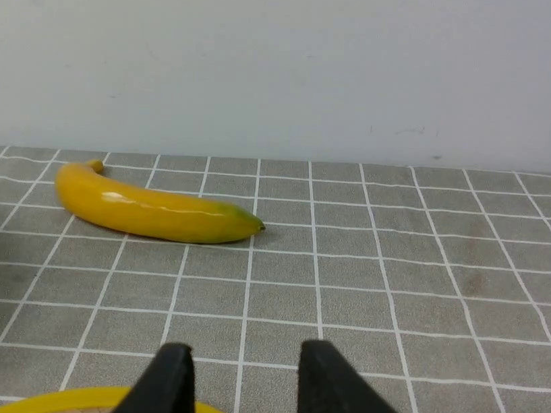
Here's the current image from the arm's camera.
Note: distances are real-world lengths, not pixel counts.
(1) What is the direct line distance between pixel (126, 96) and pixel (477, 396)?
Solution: 381 millimeters
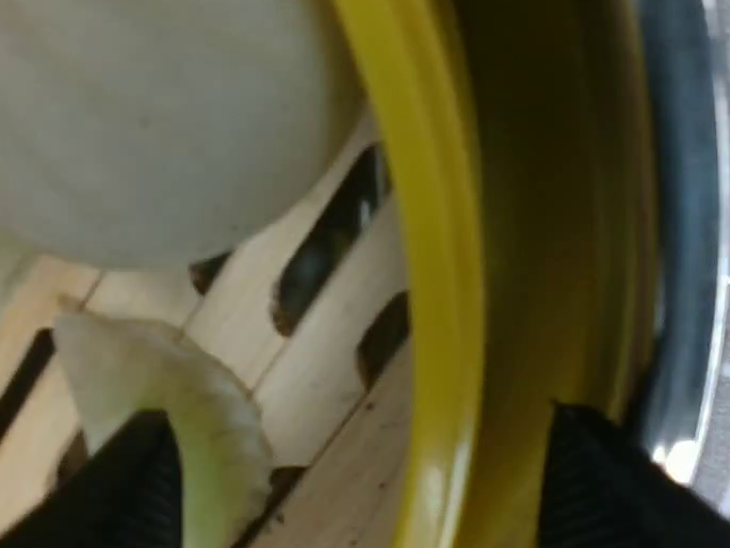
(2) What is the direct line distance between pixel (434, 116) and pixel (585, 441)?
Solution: 40 millimeters
